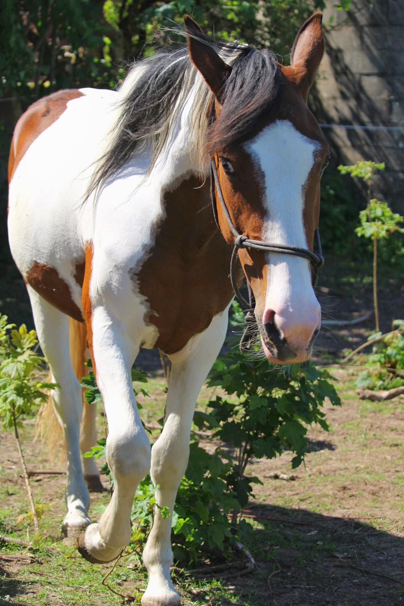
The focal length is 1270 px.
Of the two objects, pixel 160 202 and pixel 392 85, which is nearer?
pixel 160 202

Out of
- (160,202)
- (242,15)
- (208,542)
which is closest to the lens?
(160,202)

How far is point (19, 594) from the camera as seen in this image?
4777 millimetres

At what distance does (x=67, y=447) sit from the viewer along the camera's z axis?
650cm

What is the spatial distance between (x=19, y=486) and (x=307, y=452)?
82.3 inches

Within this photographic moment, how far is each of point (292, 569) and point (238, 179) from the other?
2405 millimetres

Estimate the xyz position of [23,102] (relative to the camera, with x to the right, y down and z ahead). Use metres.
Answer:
(-2.01, -2.26, 14.36)

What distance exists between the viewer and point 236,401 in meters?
10.1

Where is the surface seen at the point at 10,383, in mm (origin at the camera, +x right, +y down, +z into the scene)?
(-851, 356, 5645)

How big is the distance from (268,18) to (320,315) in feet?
51.2

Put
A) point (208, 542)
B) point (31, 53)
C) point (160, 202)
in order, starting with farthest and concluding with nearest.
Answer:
point (31, 53) > point (208, 542) > point (160, 202)

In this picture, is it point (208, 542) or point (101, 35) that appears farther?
point (101, 35)

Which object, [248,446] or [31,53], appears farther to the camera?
[31,53]

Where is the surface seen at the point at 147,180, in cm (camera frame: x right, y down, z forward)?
(-20, -44, 457)

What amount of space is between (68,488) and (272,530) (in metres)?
1.04

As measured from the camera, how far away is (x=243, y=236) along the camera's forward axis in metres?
3.68

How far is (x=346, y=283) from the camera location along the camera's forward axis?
17.0m

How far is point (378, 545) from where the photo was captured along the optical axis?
5996 mm

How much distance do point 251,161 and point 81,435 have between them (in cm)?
391

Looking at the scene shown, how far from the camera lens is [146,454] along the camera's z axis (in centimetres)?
437

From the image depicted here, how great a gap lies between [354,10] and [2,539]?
1448 cm

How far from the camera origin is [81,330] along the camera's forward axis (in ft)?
23.7

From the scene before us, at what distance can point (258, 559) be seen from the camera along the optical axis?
5.69 metres
